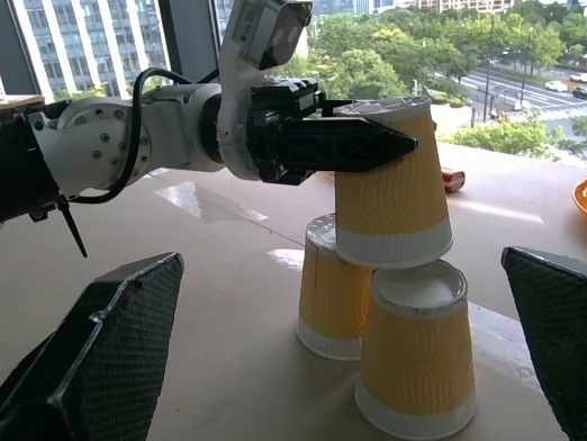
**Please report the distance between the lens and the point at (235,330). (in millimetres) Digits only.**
361

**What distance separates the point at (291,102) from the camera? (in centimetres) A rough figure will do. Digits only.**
27

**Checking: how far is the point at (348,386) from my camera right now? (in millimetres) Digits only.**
295

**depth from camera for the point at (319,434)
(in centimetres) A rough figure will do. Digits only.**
26

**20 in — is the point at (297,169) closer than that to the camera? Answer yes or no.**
yes

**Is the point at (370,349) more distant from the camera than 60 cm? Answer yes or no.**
no

